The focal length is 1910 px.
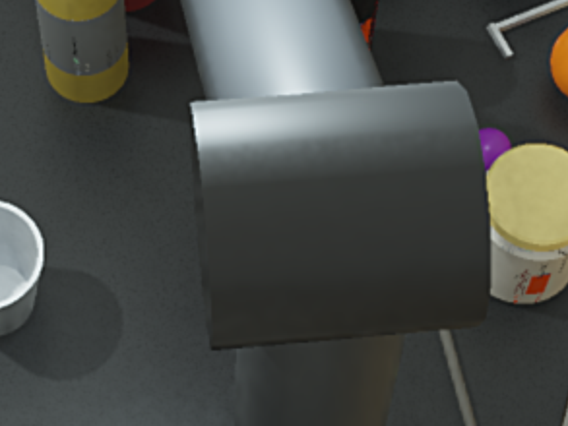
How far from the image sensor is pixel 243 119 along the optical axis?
2.332ft

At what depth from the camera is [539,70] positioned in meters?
1.397

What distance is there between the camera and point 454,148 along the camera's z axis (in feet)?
2.303

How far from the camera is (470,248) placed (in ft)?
2.295

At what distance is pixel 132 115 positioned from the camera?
1369 millimetres

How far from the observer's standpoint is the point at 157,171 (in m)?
1.351

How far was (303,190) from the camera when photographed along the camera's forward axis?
0.692 meters
